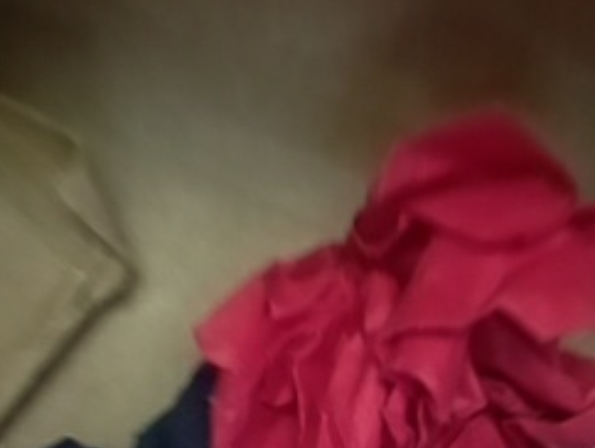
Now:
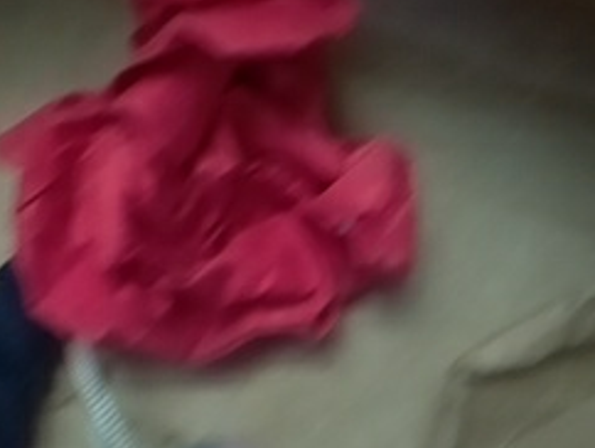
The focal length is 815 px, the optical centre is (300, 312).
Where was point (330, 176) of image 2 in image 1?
[568, 409]
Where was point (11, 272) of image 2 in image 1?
[181, 446]
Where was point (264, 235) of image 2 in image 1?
[475, 446]
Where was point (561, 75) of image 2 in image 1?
out of view
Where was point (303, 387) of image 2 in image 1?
out of view
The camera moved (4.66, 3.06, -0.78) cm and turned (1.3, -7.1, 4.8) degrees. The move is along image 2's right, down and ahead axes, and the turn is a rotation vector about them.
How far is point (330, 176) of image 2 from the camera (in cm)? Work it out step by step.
Match in image 1: (568, 409)
Lens distortion: small
Without the rotation = (568, 409) rotated by (-1.3, 7.1, -4.8) degrees = (695, 405)
Shift in x = 695 - 330 = 365 px
Pixels from centre = 695 - 300 = 395 px
Depth = (focal length * move right - pixels from centre * move ahead) / shift = (815 * 4.66 - 395 * (-0.78)) / 365 = (3797.9 - (-308.1)) / 365 = 4106 / 365 = 11.2 cm
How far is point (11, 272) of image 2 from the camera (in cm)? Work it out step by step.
Match in image 1: (181, 446)
Lens distortion: small
Without the rotation = (181, 446) rotated by (-1.3, 7.1, -4.8) degrees = (295, 469)
Shift in x = 295 - 11 = 284 px
Pixels from centre = 295 - 300 = -5 px
Depth = (focal length * move right - pixels from centre * move ahead) / shift = (815 * 4.66 - (-5) * (-0.78)) / 284 = (3797.9 - 3.9) / 284 = 3794 / 284 = 13.4 cm
